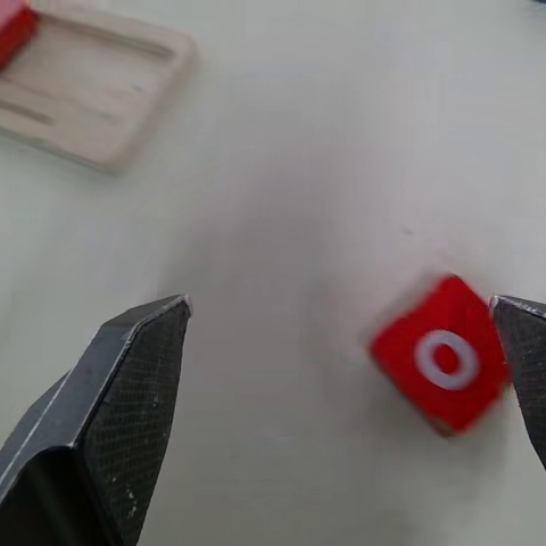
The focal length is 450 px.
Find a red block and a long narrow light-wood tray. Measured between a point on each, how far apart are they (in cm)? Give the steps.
Red block: pixel (440, 352), depth ≈ 11.2 cm
Long narrow light-wood tray: pixel (79, 96), depth ≈ 15.3 cm
Gap across the image ≈ 13.7 cm
Depth gap = 15.3 - 11.2 = 4.1 cm
Distance = √(gap across the image² + depth gap²) = √(13.7² + 4.1²) = 14.3 cm
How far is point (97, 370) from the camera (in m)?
0.066
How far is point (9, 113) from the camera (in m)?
0.148
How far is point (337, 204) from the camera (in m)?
0.133
